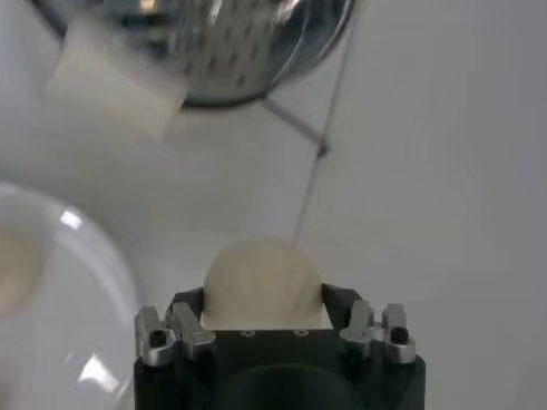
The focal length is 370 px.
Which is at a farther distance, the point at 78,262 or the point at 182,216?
the point at 182,216

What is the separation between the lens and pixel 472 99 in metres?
0.76

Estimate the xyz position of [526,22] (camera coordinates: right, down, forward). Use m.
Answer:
(0.571, -0.412, 0.873)

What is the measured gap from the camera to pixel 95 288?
398 millimetres

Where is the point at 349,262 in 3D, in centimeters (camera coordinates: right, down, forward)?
(12.5, 9.6, 62.2)

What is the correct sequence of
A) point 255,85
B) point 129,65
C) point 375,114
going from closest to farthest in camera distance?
1. point 129,65
2. point 255,85
3. point 375,114

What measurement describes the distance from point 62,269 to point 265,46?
317mm

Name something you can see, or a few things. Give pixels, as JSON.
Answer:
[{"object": "bun", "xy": [260, 284]}]

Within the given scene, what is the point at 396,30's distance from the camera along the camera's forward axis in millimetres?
627

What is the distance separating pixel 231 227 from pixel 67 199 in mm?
211

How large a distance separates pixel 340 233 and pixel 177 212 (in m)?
0.28

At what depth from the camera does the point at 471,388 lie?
74.6 cm

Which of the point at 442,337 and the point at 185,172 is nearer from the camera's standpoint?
the point at 185,172

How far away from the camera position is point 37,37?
1.265ft

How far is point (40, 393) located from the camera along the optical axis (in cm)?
37.4

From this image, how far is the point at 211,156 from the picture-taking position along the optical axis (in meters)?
0.50

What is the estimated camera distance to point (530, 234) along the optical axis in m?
0.88

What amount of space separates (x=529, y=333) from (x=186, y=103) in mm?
946
